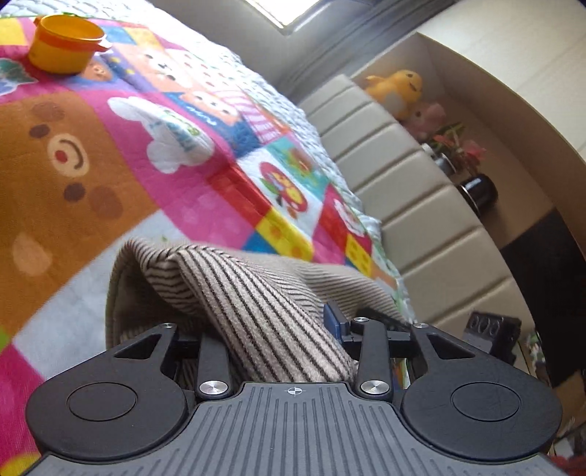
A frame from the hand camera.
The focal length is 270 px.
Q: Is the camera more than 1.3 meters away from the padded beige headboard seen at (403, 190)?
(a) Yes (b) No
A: (b) No
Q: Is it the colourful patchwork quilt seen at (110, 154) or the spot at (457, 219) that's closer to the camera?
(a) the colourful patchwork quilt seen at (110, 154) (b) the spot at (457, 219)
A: (a) the colourful patchwork quilt seen at (110, 154)
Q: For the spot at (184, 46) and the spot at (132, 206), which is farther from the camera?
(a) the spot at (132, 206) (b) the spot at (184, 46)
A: (b) the spot at (184, 46)
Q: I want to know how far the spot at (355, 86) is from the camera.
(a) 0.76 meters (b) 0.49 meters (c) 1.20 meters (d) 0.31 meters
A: (c) 1.20 meters
